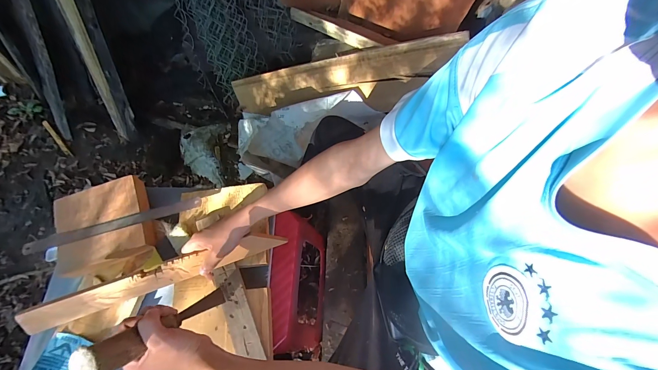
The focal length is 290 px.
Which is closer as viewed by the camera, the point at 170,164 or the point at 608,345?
the point at 608,345

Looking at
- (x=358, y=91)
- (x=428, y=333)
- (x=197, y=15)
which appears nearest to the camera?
(x=428, y=333)

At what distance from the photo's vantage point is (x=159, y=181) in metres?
1.10

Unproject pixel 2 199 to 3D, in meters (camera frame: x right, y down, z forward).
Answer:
(-1.236, 0.054, 1.104)

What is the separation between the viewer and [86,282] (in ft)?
1.71

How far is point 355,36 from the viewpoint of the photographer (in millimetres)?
992

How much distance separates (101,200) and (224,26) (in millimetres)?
784

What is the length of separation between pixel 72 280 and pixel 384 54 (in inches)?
35.77

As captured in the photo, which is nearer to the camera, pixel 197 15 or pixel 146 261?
pixel 146 261

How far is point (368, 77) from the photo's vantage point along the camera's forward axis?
902 millimetres

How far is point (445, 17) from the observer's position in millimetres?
1002

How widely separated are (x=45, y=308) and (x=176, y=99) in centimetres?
105.0

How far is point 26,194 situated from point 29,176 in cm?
7.7

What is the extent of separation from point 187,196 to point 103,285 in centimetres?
19.1

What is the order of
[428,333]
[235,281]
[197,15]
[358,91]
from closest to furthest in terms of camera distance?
1. [428,333]
2. [235,281]
3. [358,91]
4. [197,15]

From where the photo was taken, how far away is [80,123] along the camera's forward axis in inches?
48.83

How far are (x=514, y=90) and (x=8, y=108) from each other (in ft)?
6.08

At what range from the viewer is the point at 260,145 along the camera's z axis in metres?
0.96

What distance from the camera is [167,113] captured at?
1.26 metres

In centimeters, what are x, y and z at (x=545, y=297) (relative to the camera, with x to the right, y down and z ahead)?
(14.3, 7.4, 19.2)

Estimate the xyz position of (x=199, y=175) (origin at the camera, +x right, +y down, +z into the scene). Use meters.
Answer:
(-0.493, -0.037, 1.107)

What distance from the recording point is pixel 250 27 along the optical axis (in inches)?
44.37

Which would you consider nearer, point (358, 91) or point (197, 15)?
point (358, 91)
